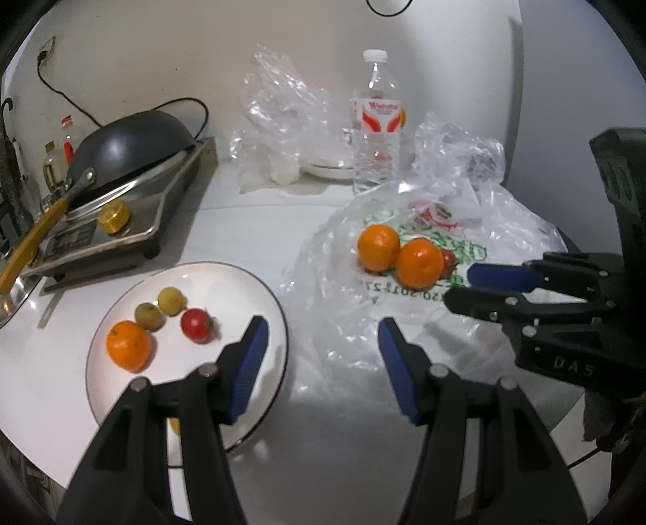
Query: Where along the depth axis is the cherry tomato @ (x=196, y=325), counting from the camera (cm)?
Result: About 16.2cm
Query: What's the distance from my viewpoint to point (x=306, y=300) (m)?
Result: About 0.208m
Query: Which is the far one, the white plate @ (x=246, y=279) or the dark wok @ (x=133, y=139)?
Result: The dark wok
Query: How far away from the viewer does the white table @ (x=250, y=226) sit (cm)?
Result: About 31.9cm
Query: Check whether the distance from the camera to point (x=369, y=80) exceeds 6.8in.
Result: Yes
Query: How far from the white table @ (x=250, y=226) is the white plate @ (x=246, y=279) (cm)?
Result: About 14.0cm
